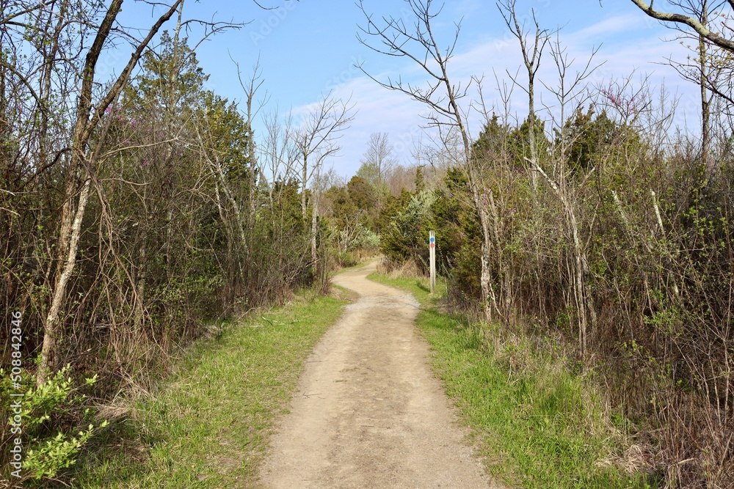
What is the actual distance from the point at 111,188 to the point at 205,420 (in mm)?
2948

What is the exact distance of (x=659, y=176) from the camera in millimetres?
4918

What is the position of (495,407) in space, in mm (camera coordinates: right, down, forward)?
(1489, 1892, 5191)

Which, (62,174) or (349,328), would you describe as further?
(349,328)

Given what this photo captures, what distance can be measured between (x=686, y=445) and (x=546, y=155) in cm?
650

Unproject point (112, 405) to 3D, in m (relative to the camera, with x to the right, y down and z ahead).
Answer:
(-2.59, 1.63, 4.57)

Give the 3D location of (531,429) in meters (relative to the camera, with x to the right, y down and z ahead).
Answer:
(1.70, 1.91, 4.63)

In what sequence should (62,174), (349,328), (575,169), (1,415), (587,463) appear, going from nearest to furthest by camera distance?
1. (1,415)
2. (587,463)
3. (62,174)
4. (575,169)
5. (349,328)

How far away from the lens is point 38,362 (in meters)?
3.78

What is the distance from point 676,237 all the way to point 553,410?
2.15 meters

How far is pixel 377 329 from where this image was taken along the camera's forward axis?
10016 mm

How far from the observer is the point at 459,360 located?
7.10m

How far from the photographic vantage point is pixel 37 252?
4219 millimetres

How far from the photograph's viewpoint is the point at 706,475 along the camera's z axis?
10.5ft

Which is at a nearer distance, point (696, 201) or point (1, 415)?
point (1, 415)

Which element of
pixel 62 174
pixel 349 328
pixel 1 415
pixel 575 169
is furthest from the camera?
pixel 349 328

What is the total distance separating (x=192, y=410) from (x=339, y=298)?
31.7 feet

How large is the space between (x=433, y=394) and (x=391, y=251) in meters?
17.1

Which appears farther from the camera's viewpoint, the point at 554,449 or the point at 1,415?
the point at 554,449

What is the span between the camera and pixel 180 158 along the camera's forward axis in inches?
261

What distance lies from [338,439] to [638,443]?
9.18 ft

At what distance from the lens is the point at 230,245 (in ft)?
32.2

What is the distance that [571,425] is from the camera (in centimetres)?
446
